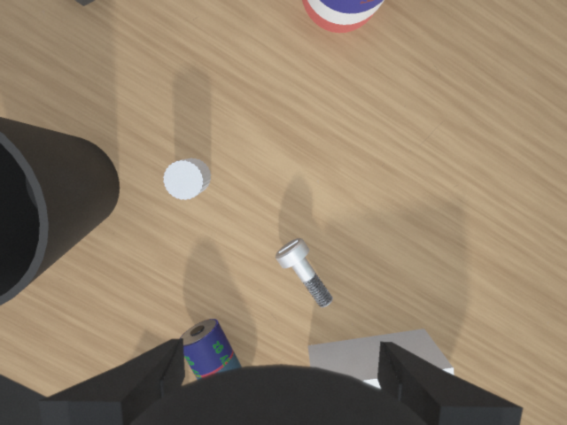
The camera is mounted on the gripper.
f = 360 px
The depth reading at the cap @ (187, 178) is 19 centimetres.
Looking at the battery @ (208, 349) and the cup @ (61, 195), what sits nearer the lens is the cup.
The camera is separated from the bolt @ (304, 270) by 21 centimetres.
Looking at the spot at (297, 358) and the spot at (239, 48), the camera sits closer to the spot at (239, 48).
